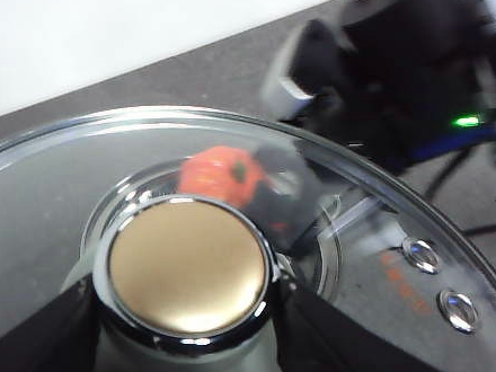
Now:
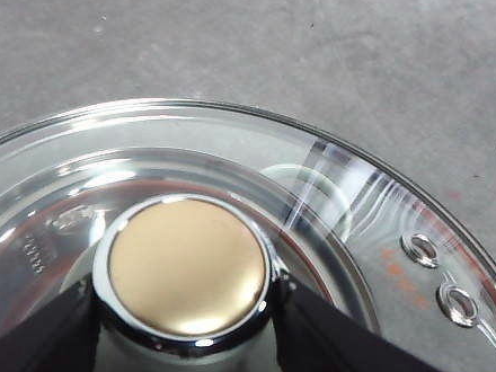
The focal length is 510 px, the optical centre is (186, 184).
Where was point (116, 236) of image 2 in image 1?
moved
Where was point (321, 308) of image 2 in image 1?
on the gripper
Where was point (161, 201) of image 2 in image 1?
moved
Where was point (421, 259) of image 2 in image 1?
moved
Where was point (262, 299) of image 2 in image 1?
moved
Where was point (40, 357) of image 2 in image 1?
on the gripper
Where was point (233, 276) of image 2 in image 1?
moved
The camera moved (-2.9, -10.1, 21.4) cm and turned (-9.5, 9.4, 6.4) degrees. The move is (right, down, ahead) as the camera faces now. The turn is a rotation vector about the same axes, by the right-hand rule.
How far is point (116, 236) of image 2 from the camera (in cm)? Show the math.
Same point in image 1: it moved, so can't triangulate
Estimated depth ≈ 12.0 cm
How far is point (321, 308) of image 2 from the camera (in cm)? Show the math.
Same point in image 1: it moves with the camera, so can't triangulate
Estimated depth ≈ 10.7 cm
